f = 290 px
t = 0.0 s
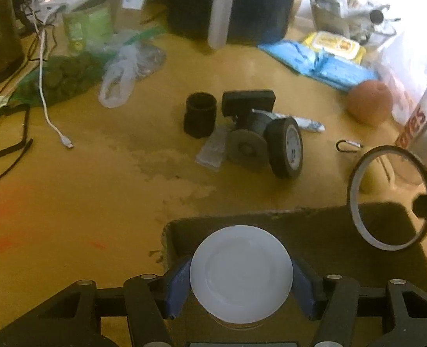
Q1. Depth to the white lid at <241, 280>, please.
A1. 12.8 cm

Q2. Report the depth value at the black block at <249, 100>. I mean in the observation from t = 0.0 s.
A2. 36.5 cm

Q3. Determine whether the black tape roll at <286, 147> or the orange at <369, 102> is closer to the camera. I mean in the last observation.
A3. The black tape roll

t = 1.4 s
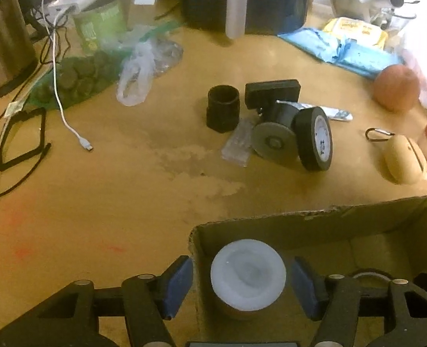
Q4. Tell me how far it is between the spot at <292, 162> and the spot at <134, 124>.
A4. 21.3 cm

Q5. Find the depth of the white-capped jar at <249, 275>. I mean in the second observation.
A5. 19.7 cm

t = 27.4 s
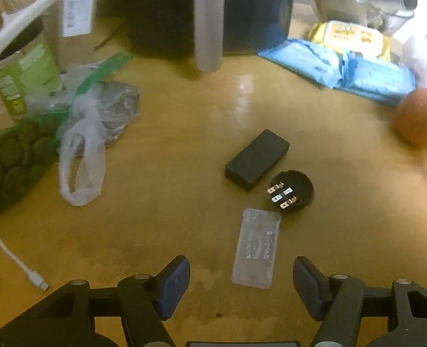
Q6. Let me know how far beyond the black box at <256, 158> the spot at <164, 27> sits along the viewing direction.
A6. 8.6 cm

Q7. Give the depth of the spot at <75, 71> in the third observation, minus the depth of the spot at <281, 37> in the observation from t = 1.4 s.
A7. -16.4 cm

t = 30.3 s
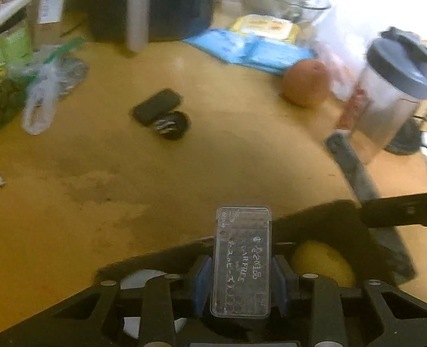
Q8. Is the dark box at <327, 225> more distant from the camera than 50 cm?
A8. No

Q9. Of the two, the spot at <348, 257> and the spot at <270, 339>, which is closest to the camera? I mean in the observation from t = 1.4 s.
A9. The spot at <270, 339>

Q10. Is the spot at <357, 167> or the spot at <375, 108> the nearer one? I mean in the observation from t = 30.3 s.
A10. The spot at <357, 167>

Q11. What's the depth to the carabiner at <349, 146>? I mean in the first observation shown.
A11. 40.2 cm

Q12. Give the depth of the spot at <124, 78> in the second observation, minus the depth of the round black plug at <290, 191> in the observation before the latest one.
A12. 16.9 cm

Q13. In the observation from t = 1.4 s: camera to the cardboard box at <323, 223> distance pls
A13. 22.7 cm

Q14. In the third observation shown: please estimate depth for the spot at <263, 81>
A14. 37.8 cm

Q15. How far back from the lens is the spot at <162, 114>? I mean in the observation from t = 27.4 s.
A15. 34.0 cm

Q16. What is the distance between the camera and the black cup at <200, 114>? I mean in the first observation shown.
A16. 35.4 cm

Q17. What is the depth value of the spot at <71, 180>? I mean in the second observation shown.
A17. 33.2 cm

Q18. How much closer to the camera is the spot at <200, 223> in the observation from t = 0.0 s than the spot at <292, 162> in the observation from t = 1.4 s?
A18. 11.4 cm

